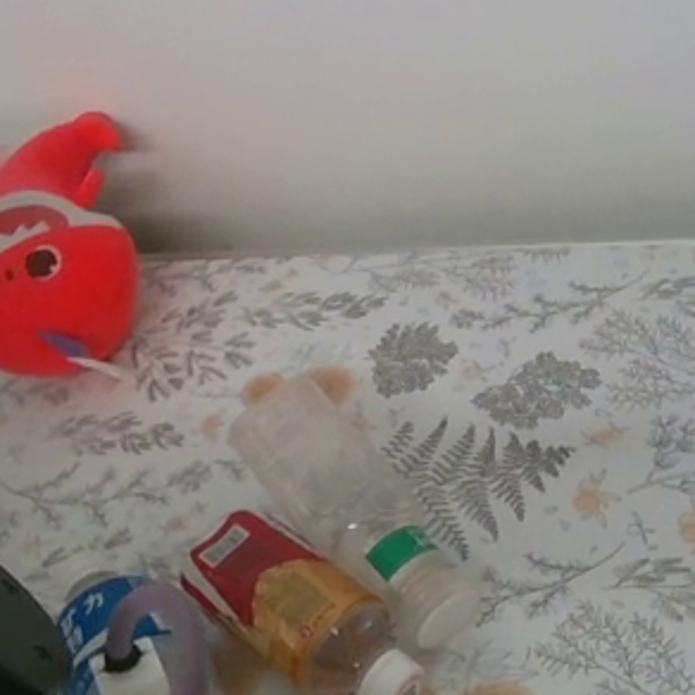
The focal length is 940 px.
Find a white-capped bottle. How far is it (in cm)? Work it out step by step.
Location: (329, 479)
Edges: (319, 549), (404, 480)
Apparent size = sqrt((404 - 319)^2 + (549 - 480)^2) = 109 px
Actual size ≈ 5.6 cm
Distance = focal length * actual size / apparent size = 940 * 5.6 / 109 = 48.3 cm
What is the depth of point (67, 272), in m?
0.603
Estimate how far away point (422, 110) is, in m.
0.634
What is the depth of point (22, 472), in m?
0.618
